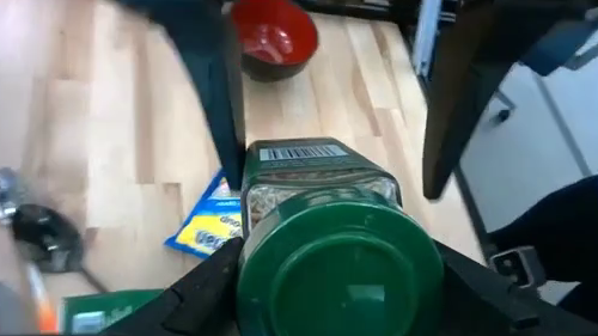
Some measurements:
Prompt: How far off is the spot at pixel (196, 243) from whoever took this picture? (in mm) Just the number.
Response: 353

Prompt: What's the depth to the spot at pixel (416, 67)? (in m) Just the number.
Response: 0.627

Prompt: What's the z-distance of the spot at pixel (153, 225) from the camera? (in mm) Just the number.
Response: 375

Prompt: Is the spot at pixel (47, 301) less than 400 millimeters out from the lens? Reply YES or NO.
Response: YES

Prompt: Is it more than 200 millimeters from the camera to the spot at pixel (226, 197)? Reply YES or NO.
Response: YES

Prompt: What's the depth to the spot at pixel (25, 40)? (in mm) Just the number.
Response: 426

